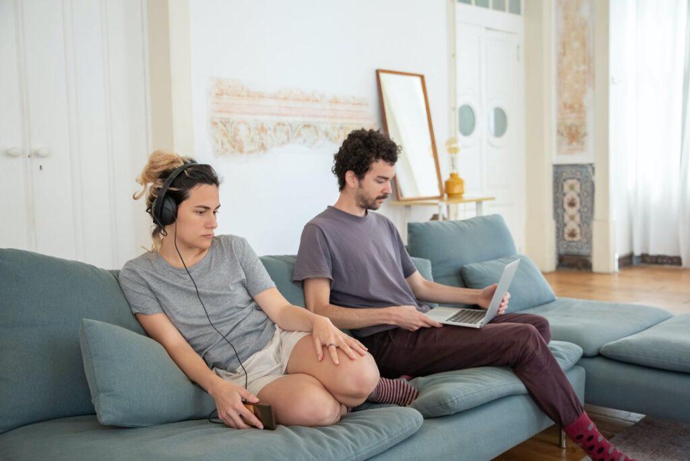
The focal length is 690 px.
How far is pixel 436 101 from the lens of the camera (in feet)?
18.8

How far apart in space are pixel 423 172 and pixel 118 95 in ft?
8.05

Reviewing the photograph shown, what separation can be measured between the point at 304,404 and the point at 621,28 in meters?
6.35

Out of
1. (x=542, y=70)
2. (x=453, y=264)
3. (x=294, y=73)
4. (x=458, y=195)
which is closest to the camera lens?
(x=453, y=264)

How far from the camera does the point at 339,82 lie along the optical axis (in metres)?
4.92

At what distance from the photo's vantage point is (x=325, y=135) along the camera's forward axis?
4.81 metres

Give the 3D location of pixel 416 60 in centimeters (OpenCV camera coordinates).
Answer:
(57, -137, 554)

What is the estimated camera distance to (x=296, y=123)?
4609mm

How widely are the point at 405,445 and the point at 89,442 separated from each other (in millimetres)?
789

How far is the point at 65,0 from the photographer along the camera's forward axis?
12.1 ft

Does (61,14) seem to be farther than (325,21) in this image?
No

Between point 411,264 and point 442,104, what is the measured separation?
3.31 m

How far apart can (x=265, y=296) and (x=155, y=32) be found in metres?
2.41

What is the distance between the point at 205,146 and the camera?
4125mm

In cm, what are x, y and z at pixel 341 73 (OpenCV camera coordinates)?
(-3, -113, 493)

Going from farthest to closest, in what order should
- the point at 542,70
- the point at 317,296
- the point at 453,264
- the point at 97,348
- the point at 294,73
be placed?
the point at 542,70 > the point at 294,73 > the point at 453,264 > the point at 317,296 > the point at 97,348

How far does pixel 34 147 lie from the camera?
360 cm

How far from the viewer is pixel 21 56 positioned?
11.6 ft

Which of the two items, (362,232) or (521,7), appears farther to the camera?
(521,7)

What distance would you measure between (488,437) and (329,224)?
0.90 metres

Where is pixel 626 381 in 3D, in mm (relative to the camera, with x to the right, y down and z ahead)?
(1046, 561, 2559)

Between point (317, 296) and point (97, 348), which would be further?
point (317, 296)

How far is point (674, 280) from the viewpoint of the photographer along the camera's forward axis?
20.4 feet
